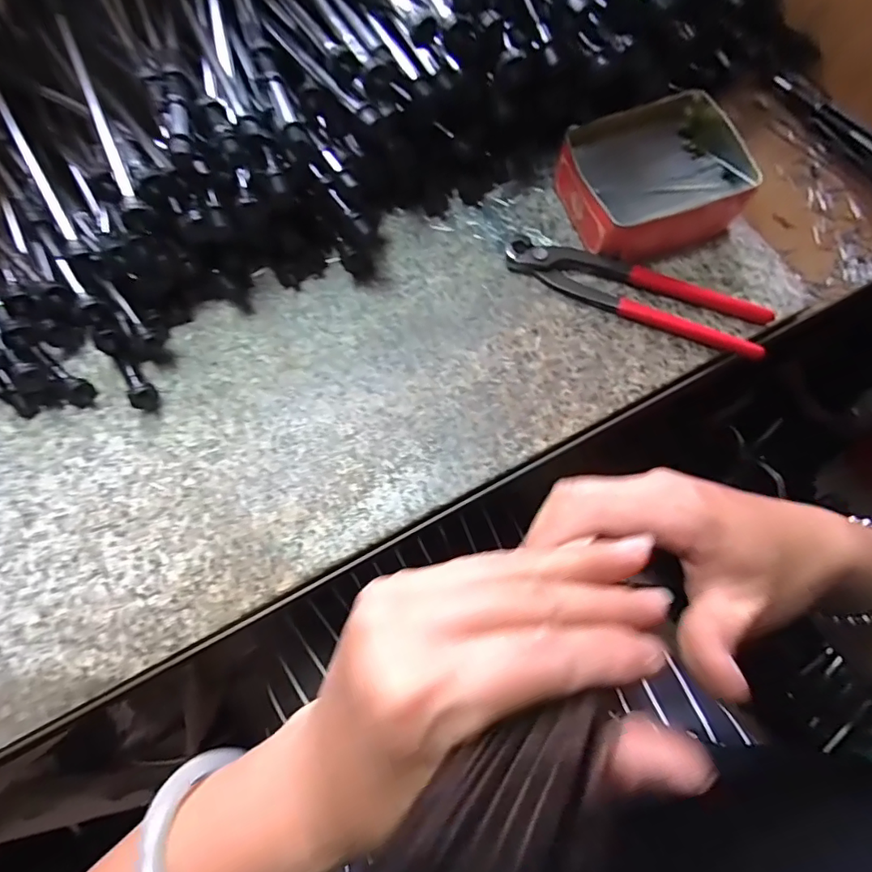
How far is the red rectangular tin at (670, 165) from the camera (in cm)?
39.1
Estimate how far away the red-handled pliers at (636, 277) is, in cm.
38.3
